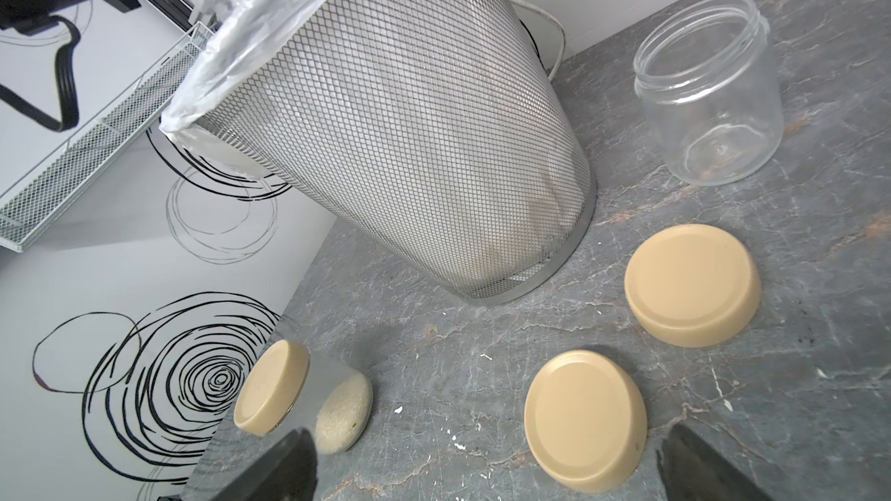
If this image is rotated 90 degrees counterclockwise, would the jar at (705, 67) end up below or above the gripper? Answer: Above.
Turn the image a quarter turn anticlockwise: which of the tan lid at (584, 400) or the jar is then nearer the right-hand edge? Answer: The tan lid.
